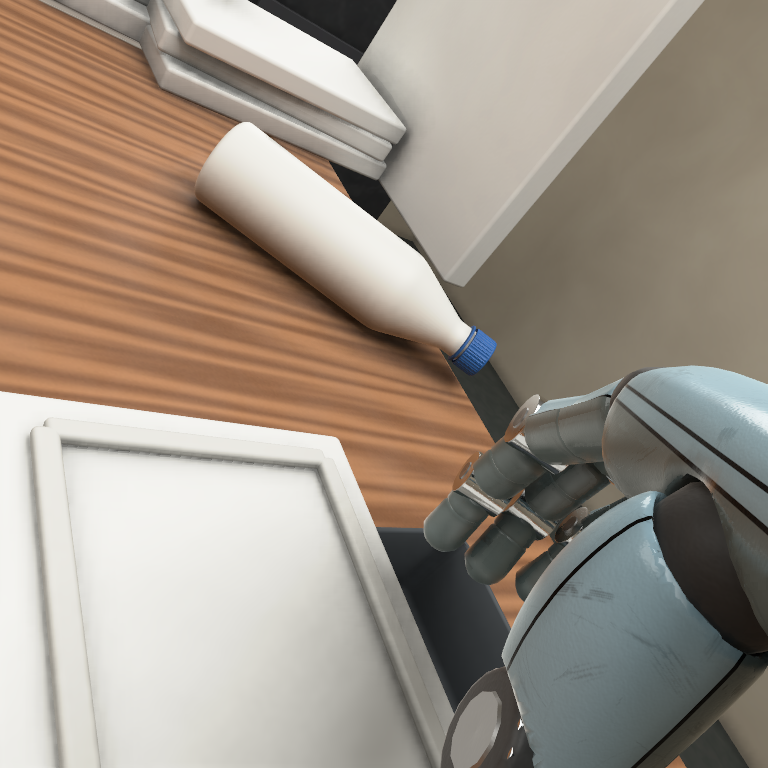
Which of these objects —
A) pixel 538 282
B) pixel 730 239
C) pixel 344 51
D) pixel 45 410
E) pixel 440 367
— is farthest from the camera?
pixel 538 282

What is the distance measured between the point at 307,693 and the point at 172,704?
0.135 ft

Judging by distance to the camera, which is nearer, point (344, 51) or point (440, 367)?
point (440, 367)

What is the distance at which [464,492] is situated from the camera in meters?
0.228

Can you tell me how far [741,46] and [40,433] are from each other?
238.2 cm

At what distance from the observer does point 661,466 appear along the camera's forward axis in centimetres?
11.5

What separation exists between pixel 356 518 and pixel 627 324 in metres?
2.086

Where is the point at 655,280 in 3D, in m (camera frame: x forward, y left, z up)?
(2.143, -0.819, 0.312)

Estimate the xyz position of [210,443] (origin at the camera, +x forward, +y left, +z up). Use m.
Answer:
(0.245, 0.060, -0.020)

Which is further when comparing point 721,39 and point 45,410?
point 721,39

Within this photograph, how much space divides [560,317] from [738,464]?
2.359 m

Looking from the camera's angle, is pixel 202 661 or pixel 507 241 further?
pixel 507 241

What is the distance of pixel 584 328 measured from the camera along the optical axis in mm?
2303

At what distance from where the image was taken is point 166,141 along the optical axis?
550 millimetres

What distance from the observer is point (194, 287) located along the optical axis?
43.3 cm

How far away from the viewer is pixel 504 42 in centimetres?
67.6

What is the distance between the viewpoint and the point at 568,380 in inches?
91.27

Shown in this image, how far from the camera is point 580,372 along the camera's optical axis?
2.289m

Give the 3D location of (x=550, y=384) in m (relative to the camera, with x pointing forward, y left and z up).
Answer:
(2.368, -0.555, -0.002)

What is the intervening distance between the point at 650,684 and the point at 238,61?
640 millimetres

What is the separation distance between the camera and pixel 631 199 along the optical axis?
88.42 inches

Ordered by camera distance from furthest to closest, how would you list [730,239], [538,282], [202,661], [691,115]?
[538,282] > [691,115] > [730,239] > [202,661]

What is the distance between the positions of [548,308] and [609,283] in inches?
9.20
